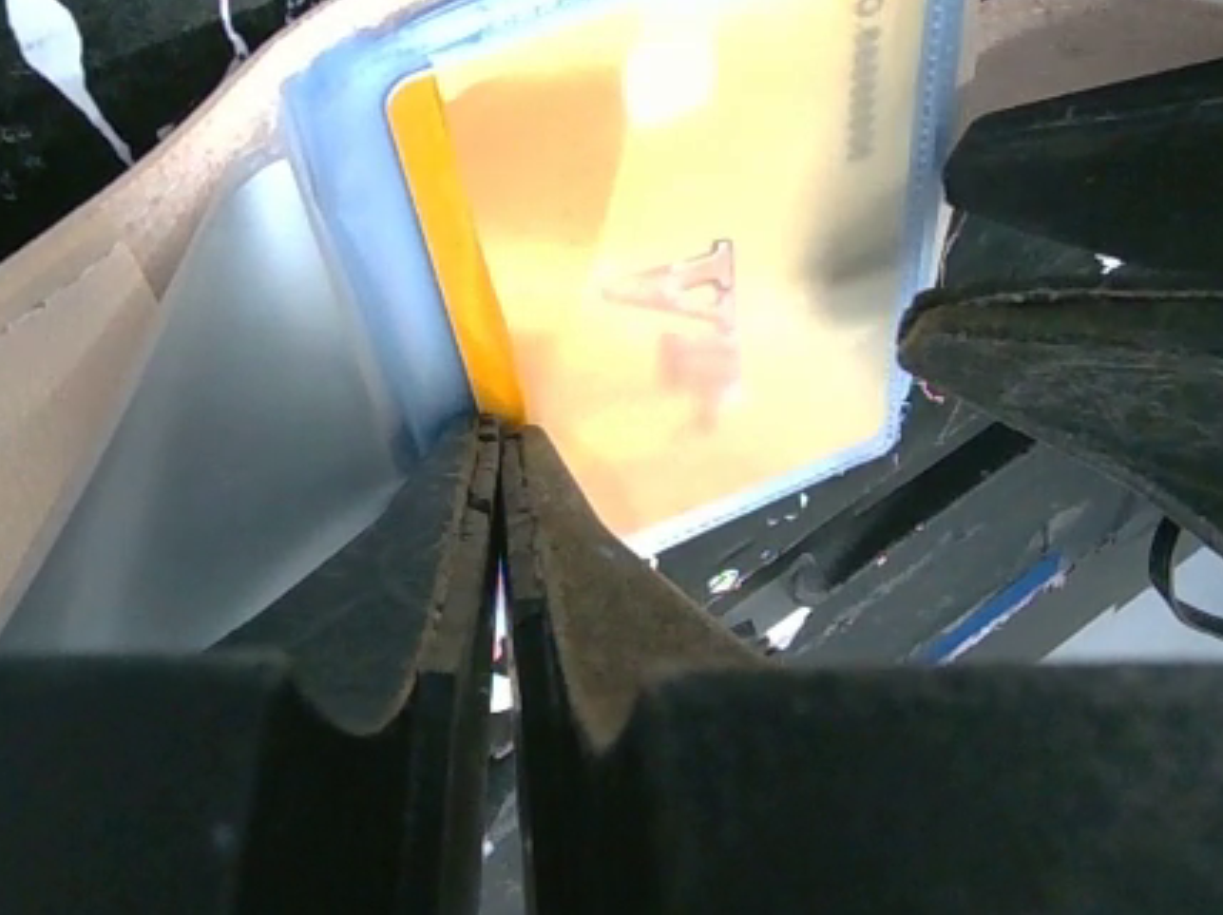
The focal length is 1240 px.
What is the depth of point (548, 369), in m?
0.139
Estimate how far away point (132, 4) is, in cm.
9.7
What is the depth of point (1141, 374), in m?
0.116
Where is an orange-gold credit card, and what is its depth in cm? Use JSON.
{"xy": [657, 146], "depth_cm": 12.4}
